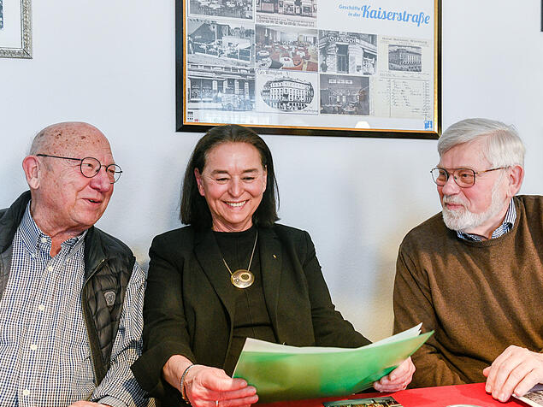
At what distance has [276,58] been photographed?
215 cm

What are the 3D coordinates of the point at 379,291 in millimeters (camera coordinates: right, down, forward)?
(462, 375, 2308)

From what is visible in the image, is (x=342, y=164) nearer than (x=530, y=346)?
No

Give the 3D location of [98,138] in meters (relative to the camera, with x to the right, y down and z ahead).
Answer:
(-0.52, -0.20, 1.65)

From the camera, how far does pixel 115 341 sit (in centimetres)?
160

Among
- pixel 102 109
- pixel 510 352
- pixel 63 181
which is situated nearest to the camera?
pixel 510 352

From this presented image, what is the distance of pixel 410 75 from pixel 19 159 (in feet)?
5.18

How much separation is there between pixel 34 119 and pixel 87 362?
0.91 m

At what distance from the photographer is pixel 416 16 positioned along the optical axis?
230 centimetres

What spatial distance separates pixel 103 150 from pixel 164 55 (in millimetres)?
597

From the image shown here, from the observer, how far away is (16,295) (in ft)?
5.06

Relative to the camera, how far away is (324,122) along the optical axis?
221 centimetres

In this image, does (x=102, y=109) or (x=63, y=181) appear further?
(x=102, y=109)

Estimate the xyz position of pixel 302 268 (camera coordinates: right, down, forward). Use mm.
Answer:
(101, 213, 1767)

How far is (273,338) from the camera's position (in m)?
1.65

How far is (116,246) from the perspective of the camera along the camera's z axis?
1735 mm

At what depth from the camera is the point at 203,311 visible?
1.61 meters

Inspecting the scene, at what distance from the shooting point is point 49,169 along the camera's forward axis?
1.59m

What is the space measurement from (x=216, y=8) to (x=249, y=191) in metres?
0.81

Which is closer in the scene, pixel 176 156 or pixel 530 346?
pixel 530 346

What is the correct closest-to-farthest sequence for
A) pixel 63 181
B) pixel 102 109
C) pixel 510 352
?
pixel 510 352 < pixel 63 181 < pixel 102 109

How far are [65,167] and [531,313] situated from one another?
1.46 m

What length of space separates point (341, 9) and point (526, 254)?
1217 millimetres
